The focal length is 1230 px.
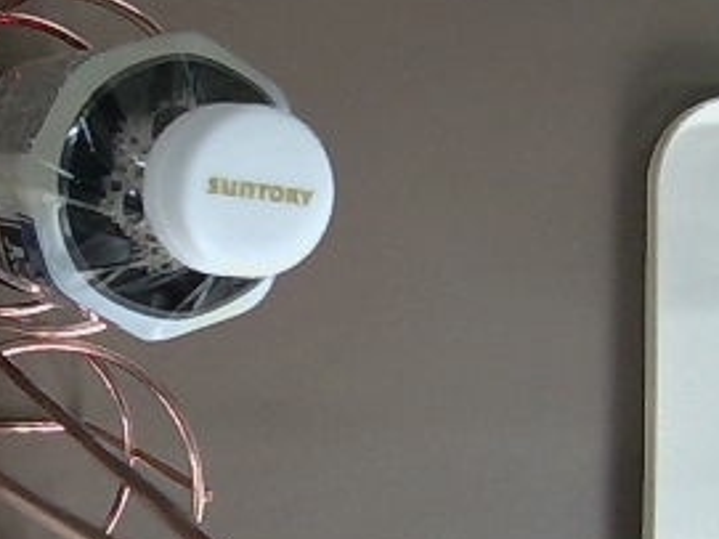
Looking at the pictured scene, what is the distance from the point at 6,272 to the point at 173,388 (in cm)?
16.1

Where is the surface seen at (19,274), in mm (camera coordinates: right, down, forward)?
(-76, 1, 272)

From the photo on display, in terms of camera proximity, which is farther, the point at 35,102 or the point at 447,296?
the point at 447,296

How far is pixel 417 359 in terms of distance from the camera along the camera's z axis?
47.8cm

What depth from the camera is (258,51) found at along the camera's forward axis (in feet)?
1.463

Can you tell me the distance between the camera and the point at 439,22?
0.475 m

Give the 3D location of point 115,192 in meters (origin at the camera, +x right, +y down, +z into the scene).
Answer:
(-0.046, -0.015, 0.232)

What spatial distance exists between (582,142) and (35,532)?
10.16 inches

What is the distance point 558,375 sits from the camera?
50.3 centimetres

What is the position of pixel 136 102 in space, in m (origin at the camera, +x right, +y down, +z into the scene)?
(-0.042, -0.032, 0.234)

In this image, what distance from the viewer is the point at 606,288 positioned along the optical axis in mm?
510

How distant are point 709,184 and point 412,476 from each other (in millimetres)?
173

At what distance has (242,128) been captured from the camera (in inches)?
8.40

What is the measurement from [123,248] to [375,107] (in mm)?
242

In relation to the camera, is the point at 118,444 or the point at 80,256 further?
the point at 118,444

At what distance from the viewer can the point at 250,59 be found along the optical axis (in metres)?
0.445

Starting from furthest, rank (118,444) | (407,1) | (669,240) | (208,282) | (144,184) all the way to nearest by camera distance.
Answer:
1. (669,240)
2. (407,1)
3. (118,444)
4. (208,282)
5. (144,184)

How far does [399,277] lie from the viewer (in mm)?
472

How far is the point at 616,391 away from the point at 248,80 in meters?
0.314

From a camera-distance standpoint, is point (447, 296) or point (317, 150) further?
point (447, 296)

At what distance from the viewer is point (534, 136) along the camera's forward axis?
1.621 ft

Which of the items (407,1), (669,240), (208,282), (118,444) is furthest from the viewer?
(669,240)

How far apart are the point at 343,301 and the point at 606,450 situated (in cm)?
13.1
